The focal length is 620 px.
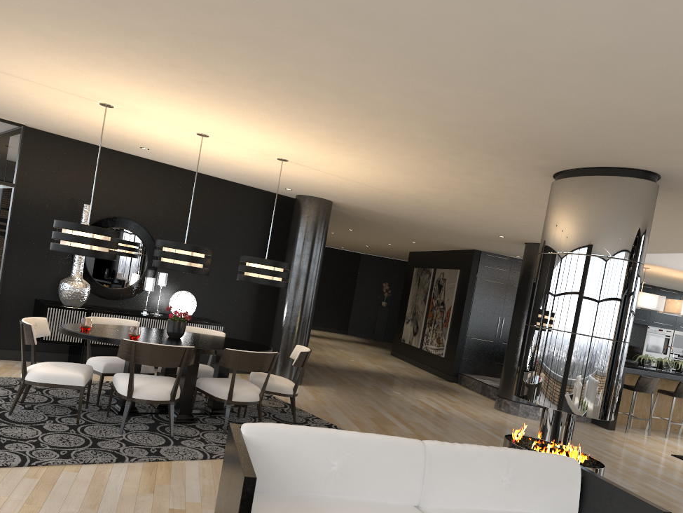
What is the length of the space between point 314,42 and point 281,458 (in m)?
2.10

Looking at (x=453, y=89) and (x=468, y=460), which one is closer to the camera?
(x=468, y=460)

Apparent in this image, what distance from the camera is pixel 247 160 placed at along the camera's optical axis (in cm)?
704

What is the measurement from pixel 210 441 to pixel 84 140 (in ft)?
14.1

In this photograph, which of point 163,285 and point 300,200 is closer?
point 163,285

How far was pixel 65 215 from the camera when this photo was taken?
7.62 m

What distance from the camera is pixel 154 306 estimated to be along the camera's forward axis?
27.3 ft

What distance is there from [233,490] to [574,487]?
1949 mm

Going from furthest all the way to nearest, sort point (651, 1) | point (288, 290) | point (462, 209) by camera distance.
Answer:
1. point (288, 290)
2. point (462, 209)
3. point (651, 1)

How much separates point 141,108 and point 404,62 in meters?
2.95

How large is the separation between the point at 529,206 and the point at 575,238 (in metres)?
2.12

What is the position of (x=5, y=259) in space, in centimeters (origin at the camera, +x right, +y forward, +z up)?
(-390, 725, -4)

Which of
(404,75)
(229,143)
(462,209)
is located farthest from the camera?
(462,209)

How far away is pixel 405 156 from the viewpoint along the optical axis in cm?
546

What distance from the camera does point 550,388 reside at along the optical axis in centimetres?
462

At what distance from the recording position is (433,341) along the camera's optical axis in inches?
530

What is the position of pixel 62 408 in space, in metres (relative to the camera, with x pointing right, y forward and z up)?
(-2.53, 5.54, -1.38)

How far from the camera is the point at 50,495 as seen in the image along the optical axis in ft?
11.9

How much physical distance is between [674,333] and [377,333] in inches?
353

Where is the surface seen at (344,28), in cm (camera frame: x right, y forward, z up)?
(1, 304, 107)

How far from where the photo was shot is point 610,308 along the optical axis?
448 cm

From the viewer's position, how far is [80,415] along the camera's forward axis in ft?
16.8

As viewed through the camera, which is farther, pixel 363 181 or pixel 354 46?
pixel 363 181
